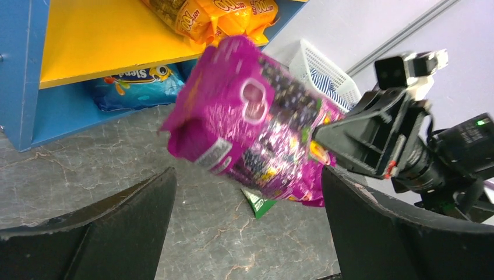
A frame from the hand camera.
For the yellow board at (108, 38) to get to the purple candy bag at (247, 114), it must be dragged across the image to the right.
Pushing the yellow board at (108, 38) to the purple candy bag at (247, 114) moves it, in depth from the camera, closer
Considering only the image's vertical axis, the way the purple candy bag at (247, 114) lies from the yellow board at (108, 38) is down.
